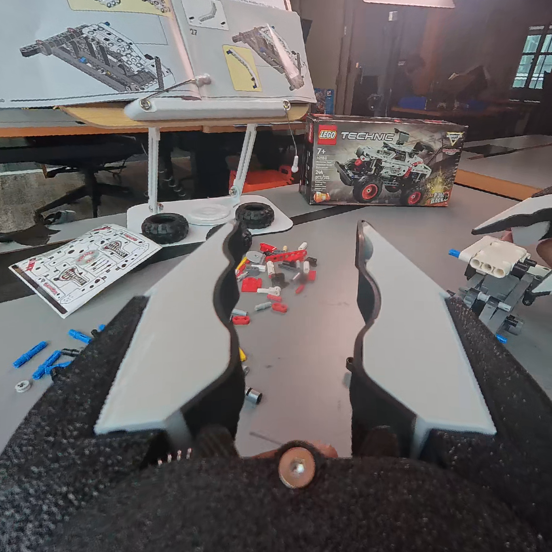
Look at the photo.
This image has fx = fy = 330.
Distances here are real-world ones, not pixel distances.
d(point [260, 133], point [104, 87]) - 191 cm.
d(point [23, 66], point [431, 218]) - 55 cm.
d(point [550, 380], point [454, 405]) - 26 cm.
